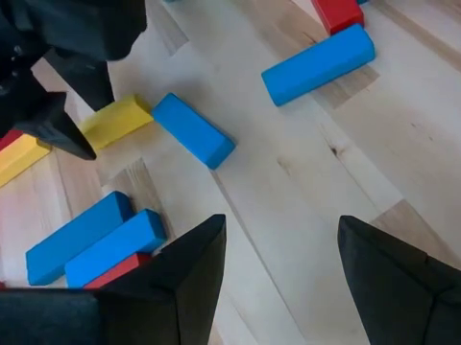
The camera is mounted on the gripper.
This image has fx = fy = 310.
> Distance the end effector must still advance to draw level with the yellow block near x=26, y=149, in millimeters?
181 mm
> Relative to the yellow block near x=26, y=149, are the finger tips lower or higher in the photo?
lower
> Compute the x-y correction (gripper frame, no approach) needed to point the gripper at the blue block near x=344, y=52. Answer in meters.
right 0.048 m, up 0.062 m
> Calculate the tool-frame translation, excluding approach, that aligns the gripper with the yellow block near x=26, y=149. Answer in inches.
left 8.9 in, down 0.8 in
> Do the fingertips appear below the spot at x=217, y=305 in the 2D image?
no
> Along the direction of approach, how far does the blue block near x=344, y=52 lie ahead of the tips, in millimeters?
124 mm
